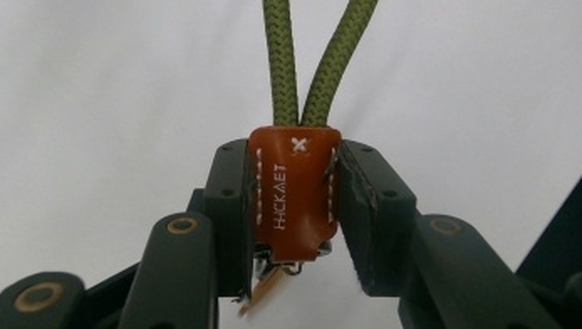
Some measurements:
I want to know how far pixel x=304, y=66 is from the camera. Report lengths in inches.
7.8
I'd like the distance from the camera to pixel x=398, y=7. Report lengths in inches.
8.0
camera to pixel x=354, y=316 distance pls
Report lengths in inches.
7.7
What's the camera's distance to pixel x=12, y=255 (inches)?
7.0
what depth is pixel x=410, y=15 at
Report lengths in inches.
8.0
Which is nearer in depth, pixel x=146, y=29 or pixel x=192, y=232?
pixel x=192, y=232
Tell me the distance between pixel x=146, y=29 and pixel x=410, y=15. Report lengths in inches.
5.6
